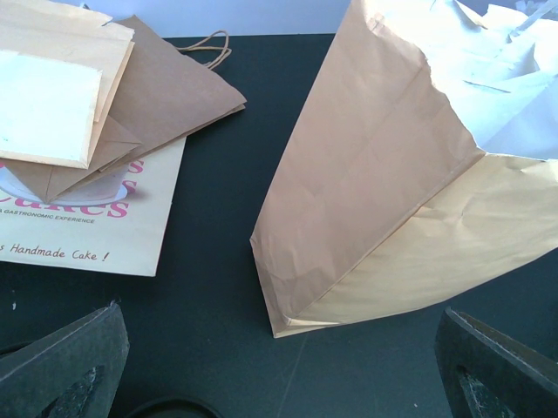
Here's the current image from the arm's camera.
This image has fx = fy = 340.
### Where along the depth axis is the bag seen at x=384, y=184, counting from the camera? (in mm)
168 mm

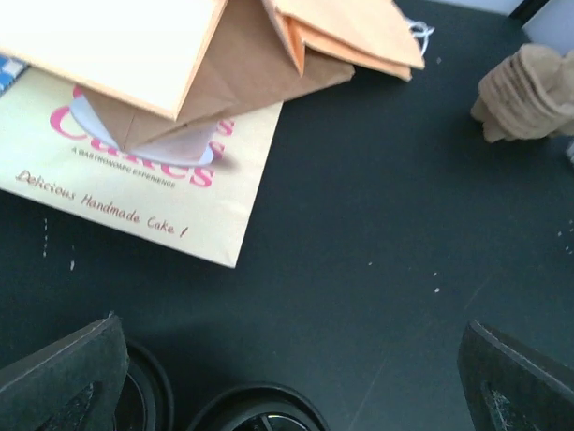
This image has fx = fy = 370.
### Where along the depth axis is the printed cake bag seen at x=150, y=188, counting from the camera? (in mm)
290 mm

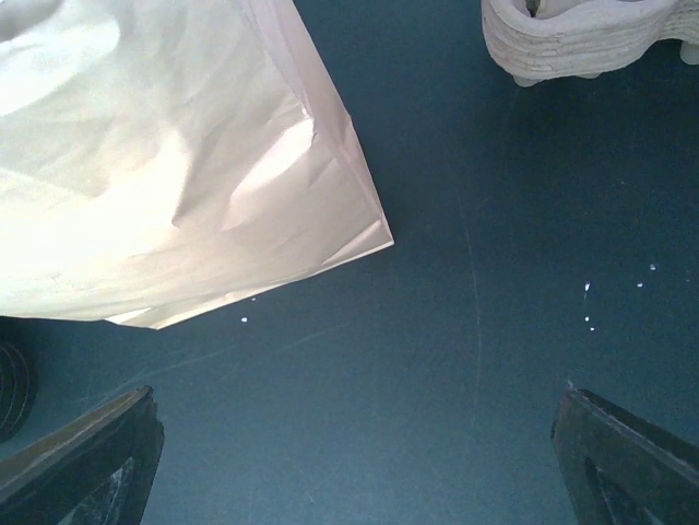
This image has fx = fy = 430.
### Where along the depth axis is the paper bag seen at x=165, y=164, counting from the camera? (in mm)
117 mm

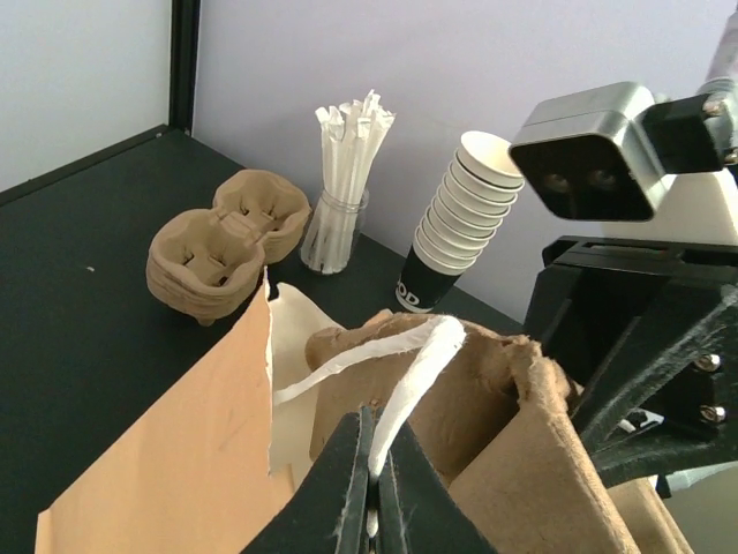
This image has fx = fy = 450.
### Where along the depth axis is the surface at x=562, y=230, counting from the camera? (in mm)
659 mm

